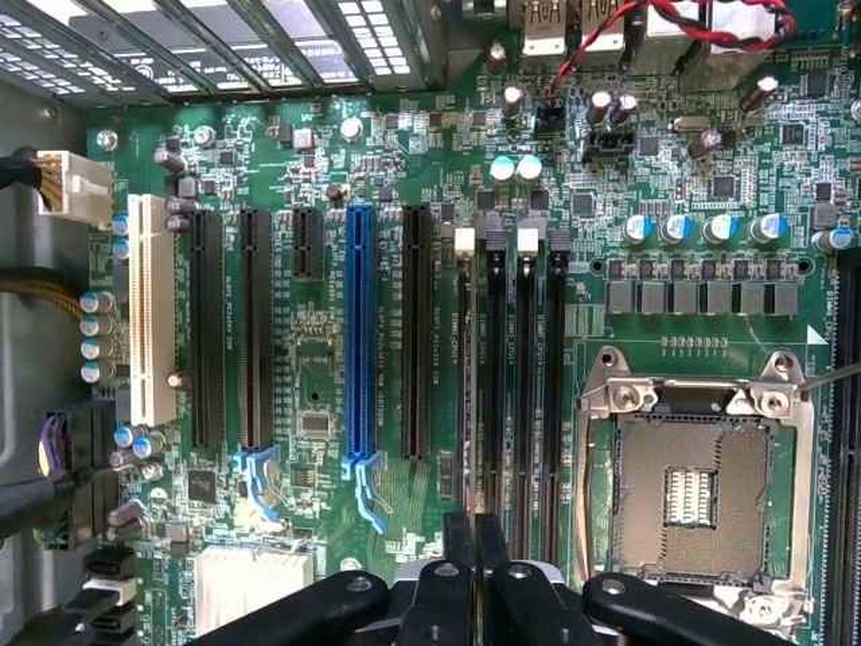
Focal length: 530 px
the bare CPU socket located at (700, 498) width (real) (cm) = 4.9
